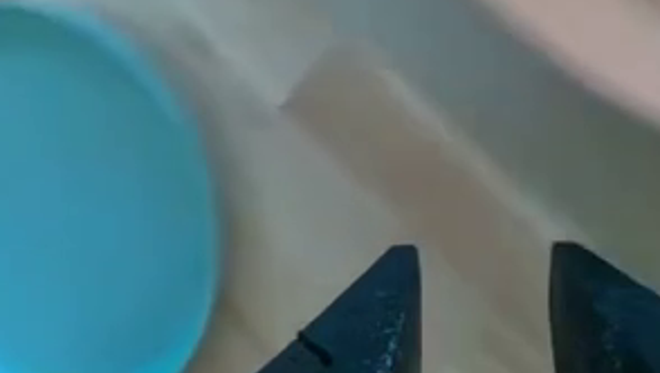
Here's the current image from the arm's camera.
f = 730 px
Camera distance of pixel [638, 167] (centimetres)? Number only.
25.3
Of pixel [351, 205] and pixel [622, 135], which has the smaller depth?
pixel [622, 135]
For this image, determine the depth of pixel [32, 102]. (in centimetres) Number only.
33.0
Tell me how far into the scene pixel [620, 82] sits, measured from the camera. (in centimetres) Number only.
24.2
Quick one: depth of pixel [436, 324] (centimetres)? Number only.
29.1
